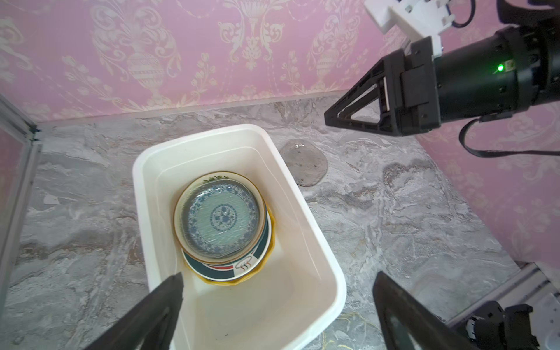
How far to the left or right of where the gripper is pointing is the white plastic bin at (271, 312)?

0.010 m to the left.

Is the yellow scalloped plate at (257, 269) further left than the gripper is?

Yes.

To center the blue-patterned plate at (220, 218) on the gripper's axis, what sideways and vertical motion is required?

0.115 m to the left; 0.176 m down.

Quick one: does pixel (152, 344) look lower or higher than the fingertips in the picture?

Lower.

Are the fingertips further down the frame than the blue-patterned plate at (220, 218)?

Yes.

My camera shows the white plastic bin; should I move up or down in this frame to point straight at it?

Down.

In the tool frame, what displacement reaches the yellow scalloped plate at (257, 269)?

0.036 m to the left; 0.246 m down; 0.206 m forward.

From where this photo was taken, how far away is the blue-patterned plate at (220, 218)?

Roughly 0.410 m.

